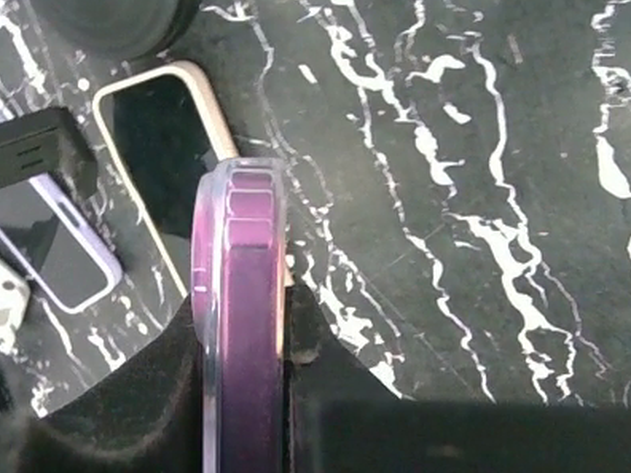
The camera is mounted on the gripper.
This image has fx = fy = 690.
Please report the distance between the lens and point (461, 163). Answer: 29.9 centimetres
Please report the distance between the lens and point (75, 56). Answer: 37.0 centimetres
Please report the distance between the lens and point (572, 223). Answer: 29.0 centimetres
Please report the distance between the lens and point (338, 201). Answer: 33.9 centimetres
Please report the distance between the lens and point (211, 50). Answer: 32.8 centimetres
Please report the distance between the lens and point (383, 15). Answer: 28.0 centimetres
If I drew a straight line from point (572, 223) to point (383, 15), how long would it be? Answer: 11.6 centimetres
